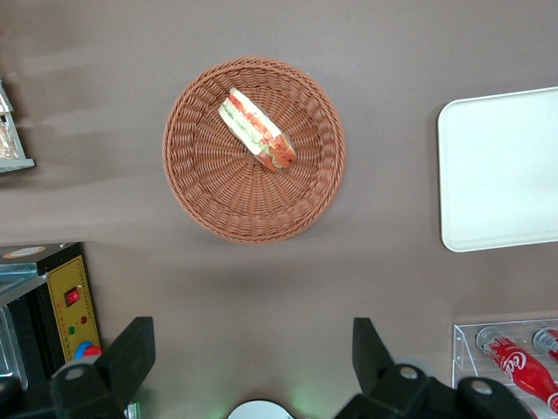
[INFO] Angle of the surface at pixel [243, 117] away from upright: 44 degrees
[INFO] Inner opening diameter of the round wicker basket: 28cm
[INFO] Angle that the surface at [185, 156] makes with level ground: 54 degrees
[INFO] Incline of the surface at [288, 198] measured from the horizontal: 8 degrees
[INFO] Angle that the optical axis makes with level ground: 79 degrees
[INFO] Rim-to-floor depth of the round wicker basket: 5cm
